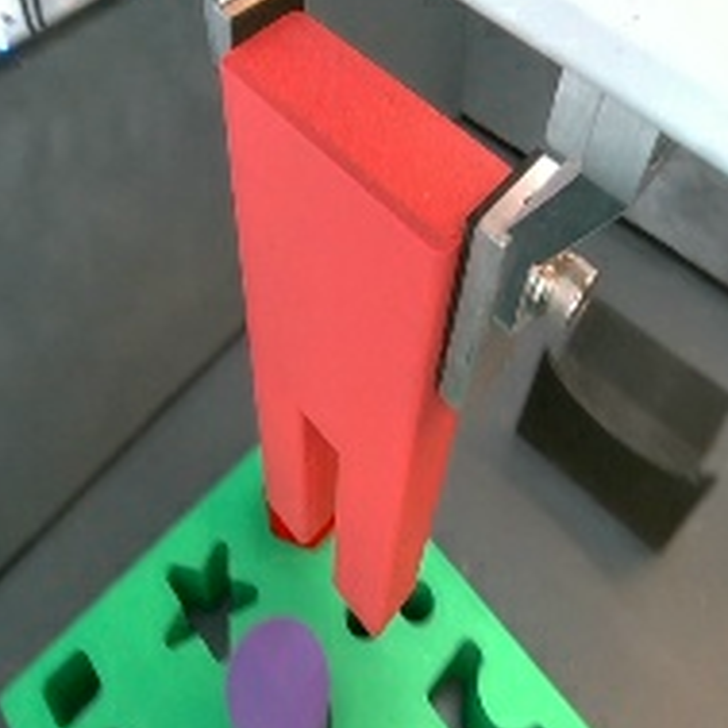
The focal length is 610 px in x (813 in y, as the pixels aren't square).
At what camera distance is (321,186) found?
0.129m

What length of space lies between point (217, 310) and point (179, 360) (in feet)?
0.148

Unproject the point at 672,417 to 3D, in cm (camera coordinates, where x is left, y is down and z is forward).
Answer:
(-23.7, 3.2, 48.1)

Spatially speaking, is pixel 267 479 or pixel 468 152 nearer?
pixel 468 152

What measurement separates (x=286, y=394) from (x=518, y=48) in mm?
542

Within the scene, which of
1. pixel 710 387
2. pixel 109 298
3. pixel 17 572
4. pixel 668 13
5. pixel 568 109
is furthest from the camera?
pixel 710 387

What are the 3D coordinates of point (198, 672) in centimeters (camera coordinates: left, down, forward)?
(9.2, 12.9, 32.6)

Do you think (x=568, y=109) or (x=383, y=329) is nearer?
(x=568, y=109)

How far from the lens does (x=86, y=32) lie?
425mm

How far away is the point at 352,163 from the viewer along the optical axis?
12.3 centimetres

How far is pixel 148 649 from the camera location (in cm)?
32.9

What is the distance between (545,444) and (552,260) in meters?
0.372

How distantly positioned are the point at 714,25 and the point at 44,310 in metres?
0.430

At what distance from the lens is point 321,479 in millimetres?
232

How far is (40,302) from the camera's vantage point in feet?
1.330

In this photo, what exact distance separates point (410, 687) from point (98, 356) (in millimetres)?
278

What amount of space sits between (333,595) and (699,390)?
308mm

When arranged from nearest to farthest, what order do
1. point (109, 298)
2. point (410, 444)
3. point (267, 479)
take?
point (410, 444), point (267, 479), point (109, 298)

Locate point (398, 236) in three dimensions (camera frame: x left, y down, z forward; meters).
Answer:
(-0.007, -0.018, 0.118)

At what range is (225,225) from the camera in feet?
1.611

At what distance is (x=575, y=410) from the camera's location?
1.401ft

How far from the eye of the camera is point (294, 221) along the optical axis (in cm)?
14.3
